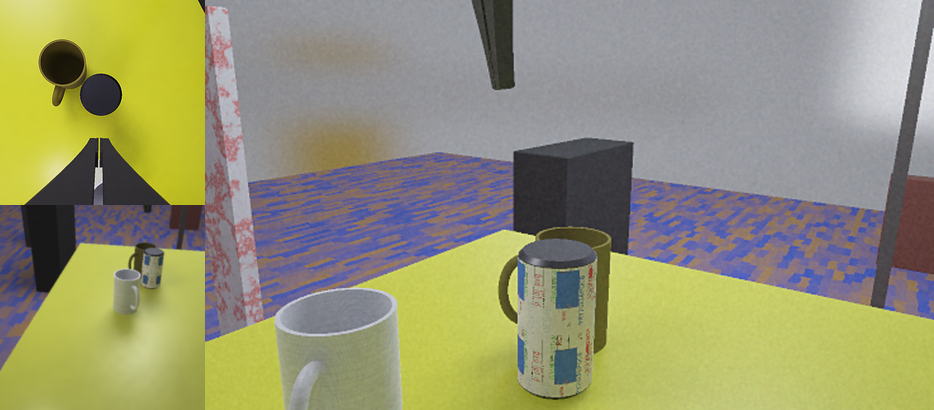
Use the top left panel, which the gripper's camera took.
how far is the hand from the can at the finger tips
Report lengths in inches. 5.4 inches
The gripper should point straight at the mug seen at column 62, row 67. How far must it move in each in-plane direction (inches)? Left 3.1 inches, up 2.9 inches
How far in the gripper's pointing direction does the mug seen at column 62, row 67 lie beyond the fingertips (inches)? 10.0 inches
